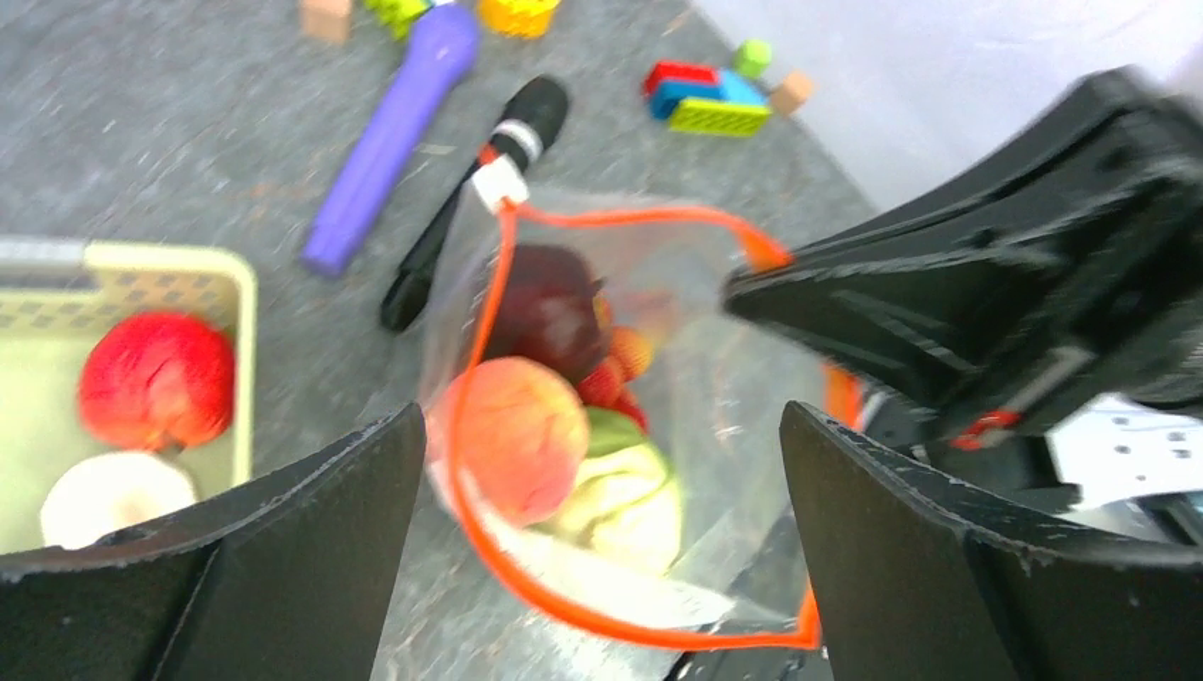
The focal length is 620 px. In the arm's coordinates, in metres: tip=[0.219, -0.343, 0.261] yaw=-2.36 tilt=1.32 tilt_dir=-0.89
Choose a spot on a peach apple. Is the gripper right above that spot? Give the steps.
Peach apple: at (518, 439)
Going straight down, the gripper lands at: (510, 488)
Offset right in the image ≈ 0.000 m
Offset up in the image ≈ 0.017 m
Image right, in the arm's axes = (cos(yaw), sin(yaw)) = (cos(-2.36), sin(-2.36)) = (-0.710, -0.704)
Image up, in the arm's axes = (-sin(yaw), cos(yaw)) = (0.704, -0.710)
Move = offset right × image right + offset up × image up = 0.000 × (-0.710, -0.704) + 0.017 × (0.704, -0.710) = (0.012, -0.012) m
Target = tip + move = (0.219, -0.343) + (0.012, -0.012) = (0.231, -0.355) m
Length of the move = √(0.012² + (-0.012)²) = 0.017 m
Lined up (within 0.02 m)? 0.017 < 0.02, so yes
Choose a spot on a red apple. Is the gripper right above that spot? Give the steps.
Red apple: at (156, 380)
Going straight down, the gripper lands at: (510, 488)
Offset right in the image ≈ -0.147 m
Offset up in the image ≈ 0.053 m
Image right, in the arm's axes = (cos(yaw), sin(yaw)) = (cos(-2.36), sin(-2.36)) = (-0.710, -0.704)
Image up, in the arm's axes = (-sin(yaw), cos(yaw)) = (0.704, -0.710)
Move = offset right × image right + offset up × image up = -0.147 × (-0.710, -0.704) + 0.053 × (0.704, -0.710) = (0.142, 0.066) m
Target = tip + move = (0.219, -0.343) + (0.142, 0.066) = (0.361, -0.277) m
Length of the move = √(0.142² + 0.066²) = 0.157 m
Lined up (within 0.02 m)? 0.157 ≥ 0.02, so no
